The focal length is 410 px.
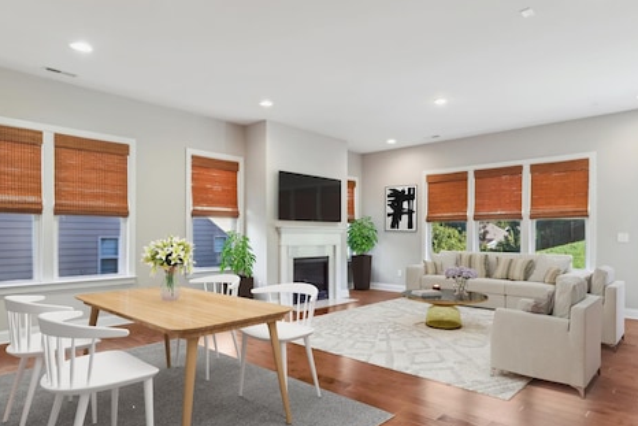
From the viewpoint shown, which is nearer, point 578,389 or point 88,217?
point 578,389

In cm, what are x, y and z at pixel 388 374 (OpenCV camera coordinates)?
(57, 134, 339)

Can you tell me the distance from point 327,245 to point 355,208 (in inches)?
74.0

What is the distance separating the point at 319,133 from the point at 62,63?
383 cm

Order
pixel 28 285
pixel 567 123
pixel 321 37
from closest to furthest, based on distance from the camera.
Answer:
pixel 321 37 < pixel 28 285 < pixel 567 123

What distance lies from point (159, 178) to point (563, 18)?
15.5 feet

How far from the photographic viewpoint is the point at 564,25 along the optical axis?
328 cm

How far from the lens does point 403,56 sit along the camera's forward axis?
394cm

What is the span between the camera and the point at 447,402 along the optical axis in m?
2.84

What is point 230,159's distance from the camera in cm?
633

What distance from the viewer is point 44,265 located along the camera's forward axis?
4.58m

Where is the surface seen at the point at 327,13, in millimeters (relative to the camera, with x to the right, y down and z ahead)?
(68, -1496, 3147)

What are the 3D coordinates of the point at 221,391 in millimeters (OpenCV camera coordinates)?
(-721, 1316, 3042)

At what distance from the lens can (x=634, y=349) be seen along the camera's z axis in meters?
4.09

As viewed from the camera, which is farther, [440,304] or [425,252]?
[425,252]

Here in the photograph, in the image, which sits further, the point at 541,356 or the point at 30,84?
the point at 30,84

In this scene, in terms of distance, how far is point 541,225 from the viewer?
258 inches

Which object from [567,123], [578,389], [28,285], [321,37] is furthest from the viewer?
[567,123]

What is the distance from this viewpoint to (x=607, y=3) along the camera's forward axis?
2.96m

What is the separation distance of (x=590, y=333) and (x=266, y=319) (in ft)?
8.04

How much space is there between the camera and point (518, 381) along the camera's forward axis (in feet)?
10.5

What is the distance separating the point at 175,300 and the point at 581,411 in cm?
283

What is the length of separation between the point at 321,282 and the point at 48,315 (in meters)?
5.16
